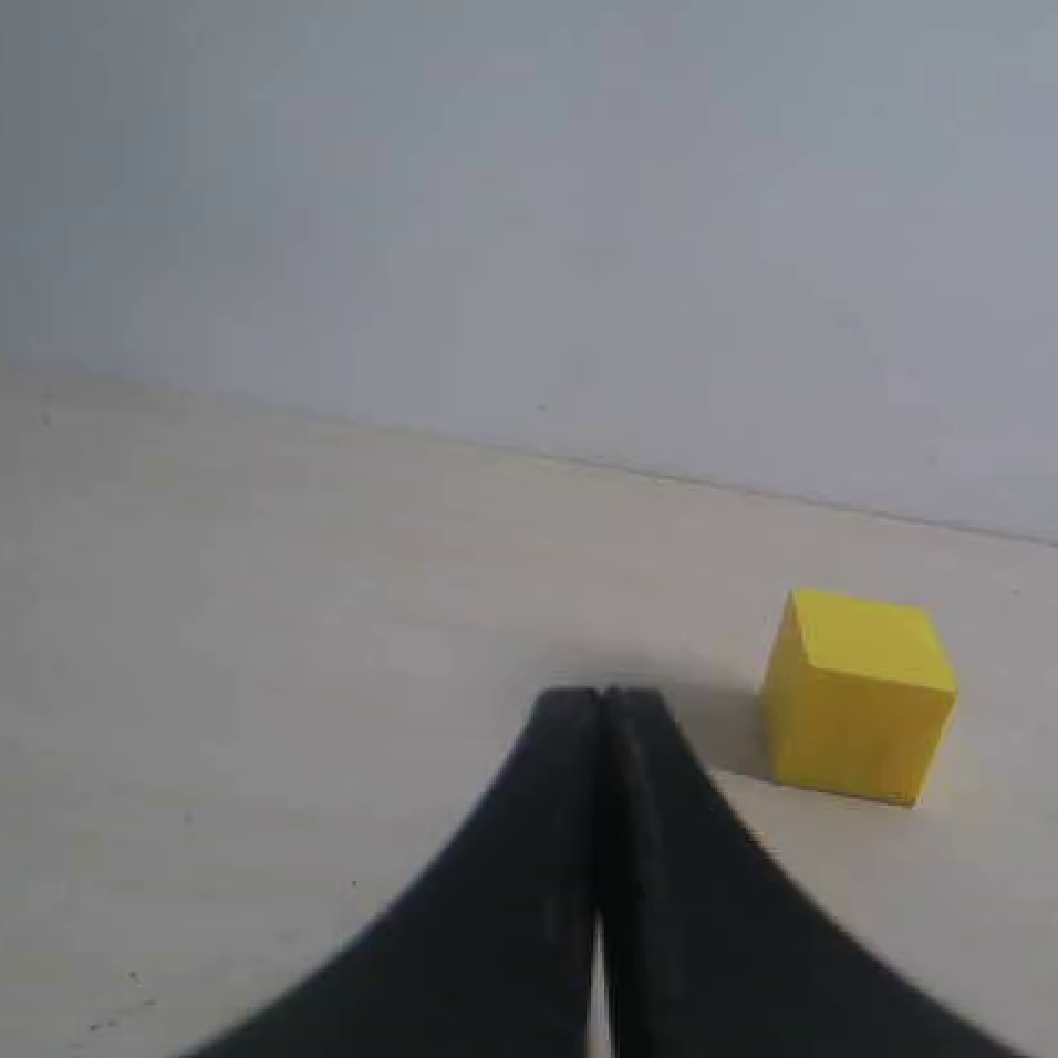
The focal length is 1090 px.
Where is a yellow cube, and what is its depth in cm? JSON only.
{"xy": [857, 691], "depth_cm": 41.3}
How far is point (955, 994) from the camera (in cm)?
36.0
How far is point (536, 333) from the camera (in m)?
0.646
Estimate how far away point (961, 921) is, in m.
0.389
